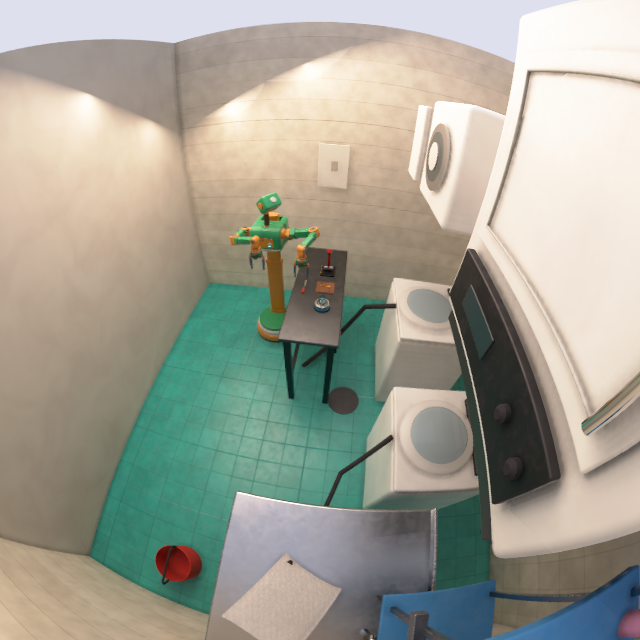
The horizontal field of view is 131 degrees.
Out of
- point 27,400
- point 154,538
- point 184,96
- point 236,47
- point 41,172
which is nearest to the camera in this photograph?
point 41,172

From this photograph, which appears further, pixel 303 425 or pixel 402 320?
pixel 303 425

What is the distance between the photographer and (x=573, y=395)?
0.28 meters

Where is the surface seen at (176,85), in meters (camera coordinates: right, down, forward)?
(-1.365, -2.230, 1.748)

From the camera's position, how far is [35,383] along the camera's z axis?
40.45 inches

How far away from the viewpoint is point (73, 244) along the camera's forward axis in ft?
4.17

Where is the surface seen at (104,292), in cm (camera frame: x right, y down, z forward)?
(-160.6, -20.5, 165.2)

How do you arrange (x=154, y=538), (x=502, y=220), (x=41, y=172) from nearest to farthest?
(x=502, y=220), (x=41, y=172), (x=154, y=538)

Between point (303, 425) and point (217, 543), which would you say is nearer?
point (217, 543)

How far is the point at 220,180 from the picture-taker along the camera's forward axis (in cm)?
250.0

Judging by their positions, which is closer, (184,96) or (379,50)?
(379,50)

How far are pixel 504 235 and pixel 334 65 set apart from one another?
2.21 meters

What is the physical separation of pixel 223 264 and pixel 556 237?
3384 mm

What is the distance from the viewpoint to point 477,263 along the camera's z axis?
0.64 metres

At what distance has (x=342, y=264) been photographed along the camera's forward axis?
240.4cm

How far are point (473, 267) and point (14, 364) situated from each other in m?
2.16

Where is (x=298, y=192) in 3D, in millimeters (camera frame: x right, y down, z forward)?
(-210, -1246, 2541)

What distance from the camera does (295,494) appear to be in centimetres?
181.7

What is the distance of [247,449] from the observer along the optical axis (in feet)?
6.73

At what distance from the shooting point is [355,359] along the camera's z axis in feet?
9.01

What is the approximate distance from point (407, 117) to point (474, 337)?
7.264ft

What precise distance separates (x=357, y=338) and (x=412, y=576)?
231.9 cm

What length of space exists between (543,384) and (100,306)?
2382 millimetres
